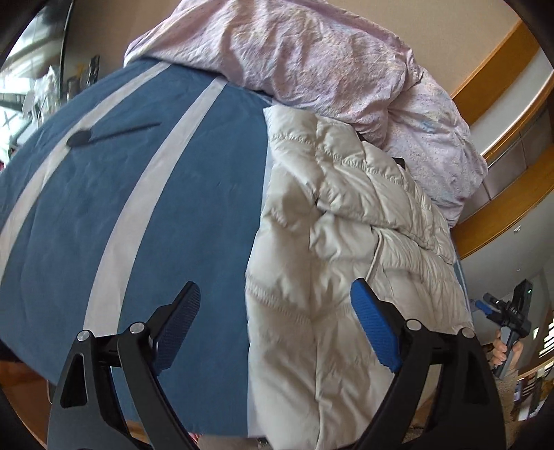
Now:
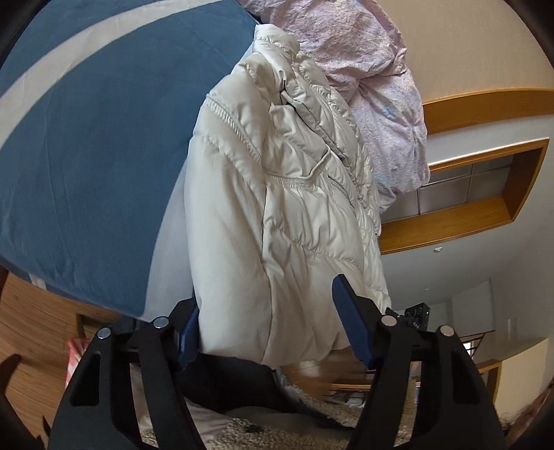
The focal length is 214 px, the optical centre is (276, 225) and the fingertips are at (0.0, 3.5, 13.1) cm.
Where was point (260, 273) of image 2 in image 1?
[312, 411]
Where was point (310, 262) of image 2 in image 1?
[369, 369]
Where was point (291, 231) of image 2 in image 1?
[345, 361]
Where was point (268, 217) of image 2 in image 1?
[319, 371]
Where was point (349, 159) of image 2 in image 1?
[404, 225]
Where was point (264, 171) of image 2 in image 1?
[313, 324]
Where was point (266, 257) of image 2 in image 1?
[318, 399]
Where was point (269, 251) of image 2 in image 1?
[320, 395]
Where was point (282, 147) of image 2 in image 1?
[329, 284]
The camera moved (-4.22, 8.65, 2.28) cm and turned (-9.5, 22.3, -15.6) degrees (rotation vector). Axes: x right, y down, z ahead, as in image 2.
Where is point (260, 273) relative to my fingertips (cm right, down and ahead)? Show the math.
Same point in image 1: (312, 411)
Lens distortion: too large to triangulate
Depth by eye ~ 10.6 cm
Right of the camera = (x - centre x) * depth / focal length = (260 - 276) * 10.6 / 214 = -0.8 cm
Down from the camera = (y - centre y) * depth / focal length = (273 - 225) * 10.6 / 214 = 2.4 cm
Offset = (right, down, depth) - fingertips = (-0.8, 2.4, 10.6) - (0.0, 3.5, 13.1) = (-0.8, -1.1, -2.5) cm
If I closed now, would that point be between the fingertips? maybe
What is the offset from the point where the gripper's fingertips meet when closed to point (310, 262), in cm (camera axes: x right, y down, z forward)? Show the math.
Same point in image 1: (369, 369)
Lens distortion: too large to triangulate
Depth by eye ~ 16.0 cm
Right of the camera = (x - centre x) * depth / focal length = (310 - 276) * 16.0 / 214 = 2.5 cm
Down from the camera = (y - centre y) * depth / focal length = (262 - 225) * 16.0 / 214 = 2.8 cm
Offset = (right, down, depth) - fingertips = (2.5, 2.8, 16.0) - (0.0, 3.5, 13.1) = (2.5, -0.7, 2.9) cm
If I closed now, would that point be between the fingertips? no
